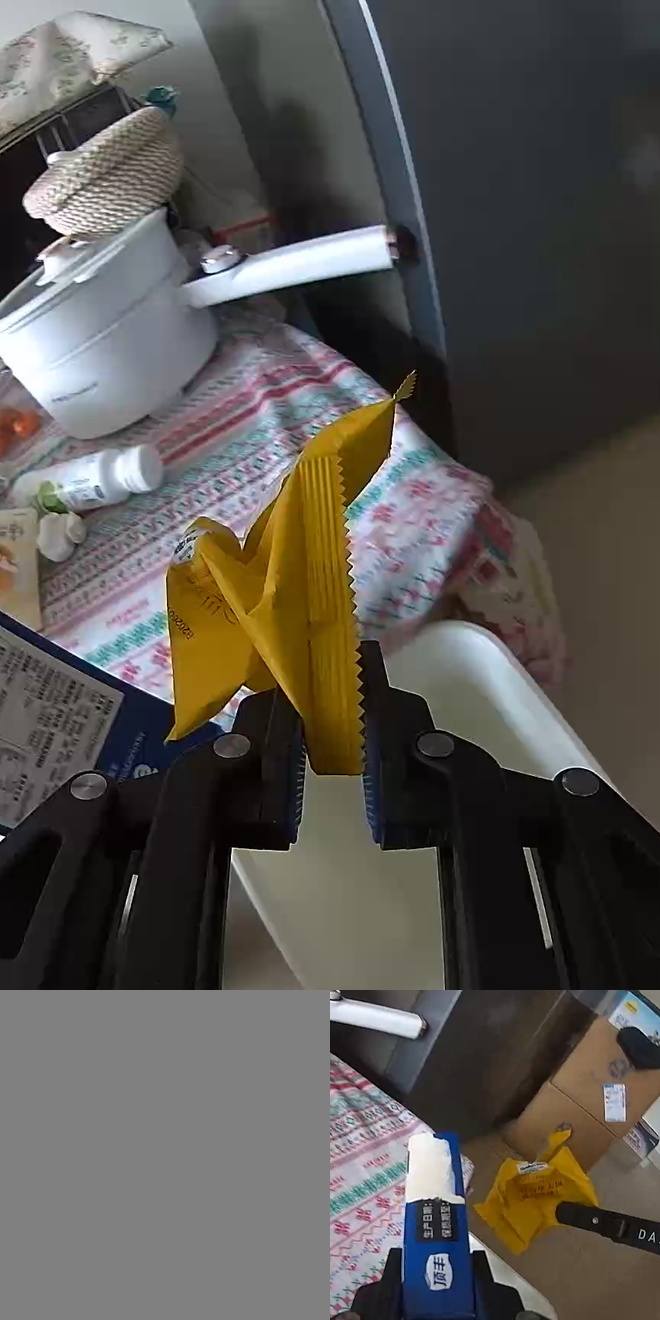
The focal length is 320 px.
Could you tell me how far apart the spot at [518, 1237] and the slim blue carton at [437, 1227] really are? Round it. Answer: As the crow flies, the spot at [518, 1237] to the slim blue carton at [437, 1227] is 7 in.
Could you tell me how far apart the spot at [512, 999] and the spot at [554, 1028] really are? Round it. Answer: As the crow flies, the spot at [512, 999] to the spot at [554, 1028] is 14 in.
Could you tell me how far apart the spot at [570, 1009] and the spot at [621, 1044] really are? Round it. Answer: As the crow flies, the spot at [570, 1009] to the spot at [621, 1044] is 8 in.
Could you tell me how far apart the spot at [516, 1141] and the spot at [417, 1315] really are? Round it. Answer: As the crow flies, the spot at [516, 1141] to the spot at [417, 1315] is 44 in.
Is the spot at [621, 1044] located more distant from the camera compared to the slim blue carton at [437, 1227]? Answer: Yes.
